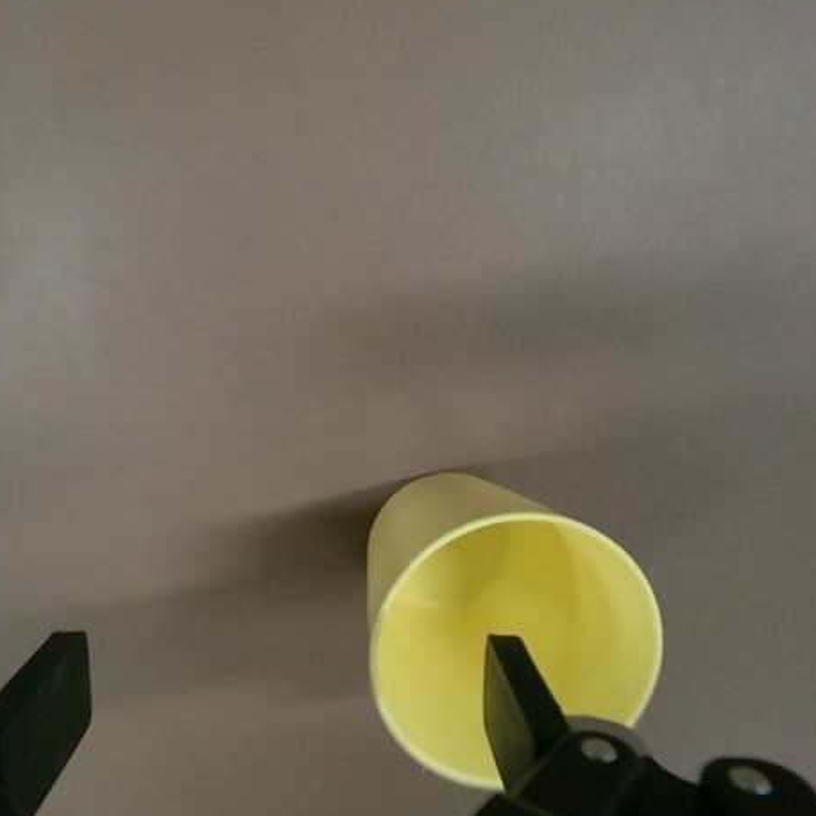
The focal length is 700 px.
The distance between the camera and the small yellow plastic cup comes out to 25.7 centimeters.
Taken left-right from the claw, the small yellow plastic cup is located 6.3 centimeters to the right.
